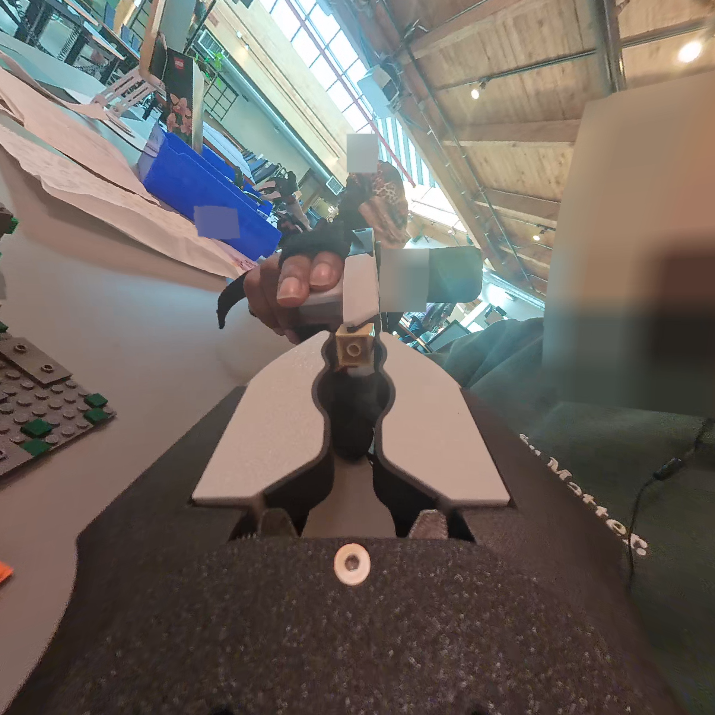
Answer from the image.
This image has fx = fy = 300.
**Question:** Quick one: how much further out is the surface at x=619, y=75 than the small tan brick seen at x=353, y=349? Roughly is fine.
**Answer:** 205 cm

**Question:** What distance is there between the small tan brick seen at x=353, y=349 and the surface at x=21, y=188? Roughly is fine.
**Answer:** 38 cm

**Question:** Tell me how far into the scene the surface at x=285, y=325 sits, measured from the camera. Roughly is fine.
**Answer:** 22 cm

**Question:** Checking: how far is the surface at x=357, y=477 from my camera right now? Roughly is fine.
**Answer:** 33 cm

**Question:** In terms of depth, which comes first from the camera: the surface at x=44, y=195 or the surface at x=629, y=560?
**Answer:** The surface at x=629, y=560

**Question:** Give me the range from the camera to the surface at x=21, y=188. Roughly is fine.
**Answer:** 28 cm

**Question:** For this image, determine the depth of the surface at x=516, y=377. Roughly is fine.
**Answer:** 36 cm

